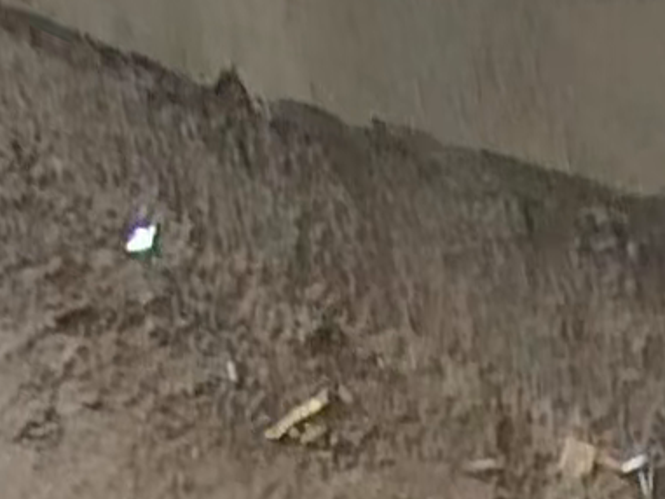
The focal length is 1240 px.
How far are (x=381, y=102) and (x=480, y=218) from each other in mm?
119

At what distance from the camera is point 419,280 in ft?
3.510

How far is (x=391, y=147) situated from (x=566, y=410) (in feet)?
0.837

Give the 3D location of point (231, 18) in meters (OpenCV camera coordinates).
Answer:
(-0.088, -0.201, 1.079)

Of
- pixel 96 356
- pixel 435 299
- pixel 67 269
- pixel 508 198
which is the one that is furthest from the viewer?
pixel 67 269

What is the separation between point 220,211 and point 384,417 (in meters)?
0.295

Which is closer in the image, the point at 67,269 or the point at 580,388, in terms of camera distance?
the point at 580,388

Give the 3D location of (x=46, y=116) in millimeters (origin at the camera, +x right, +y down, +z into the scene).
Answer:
(-337, -157, 1451)

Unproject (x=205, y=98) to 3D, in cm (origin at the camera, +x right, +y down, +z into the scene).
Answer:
(-12.2, -14.5, 119.2)

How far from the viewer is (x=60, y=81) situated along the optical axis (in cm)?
140.8

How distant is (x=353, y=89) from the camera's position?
39.23 inches

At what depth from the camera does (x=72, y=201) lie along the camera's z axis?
56.01 inches

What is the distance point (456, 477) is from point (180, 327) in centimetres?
37.0

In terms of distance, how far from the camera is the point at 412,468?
1.010 m

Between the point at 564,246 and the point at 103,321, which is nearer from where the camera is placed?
the point at 564,246

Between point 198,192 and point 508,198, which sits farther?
point 198,192

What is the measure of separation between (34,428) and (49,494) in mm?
95

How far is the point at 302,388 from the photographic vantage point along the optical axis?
3.657ft

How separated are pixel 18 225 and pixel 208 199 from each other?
309 mm

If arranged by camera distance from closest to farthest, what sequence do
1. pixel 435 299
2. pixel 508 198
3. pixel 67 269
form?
1. pixel 508 198
2. pixel 435 299
3. pixel 67 269

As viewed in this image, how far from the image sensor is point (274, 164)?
1159 millimetres

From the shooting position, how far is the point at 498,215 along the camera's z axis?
0.951m

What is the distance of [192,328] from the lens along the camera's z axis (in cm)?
123.5
